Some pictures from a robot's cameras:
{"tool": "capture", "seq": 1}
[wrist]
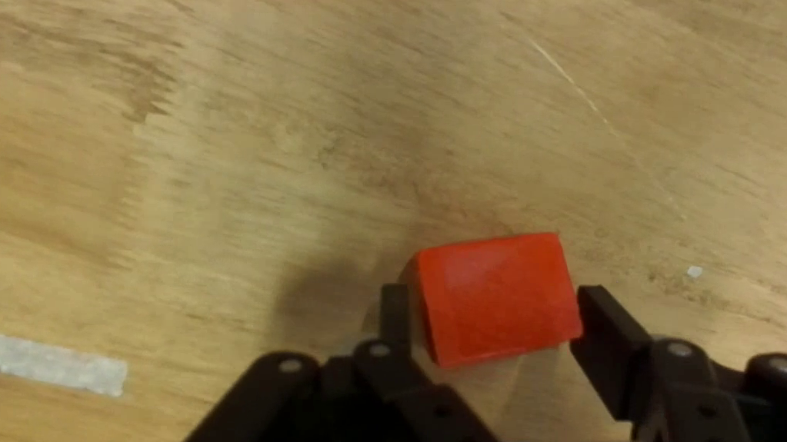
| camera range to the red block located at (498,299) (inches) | 6.0 |
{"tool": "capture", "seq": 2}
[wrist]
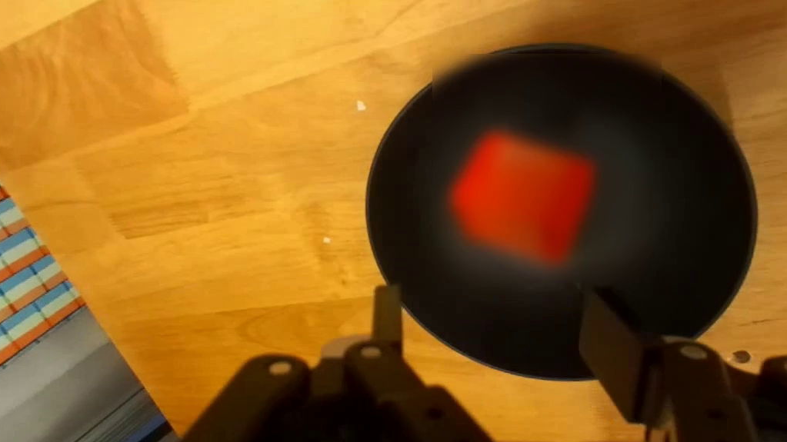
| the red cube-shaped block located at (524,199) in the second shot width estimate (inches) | 2.7 |
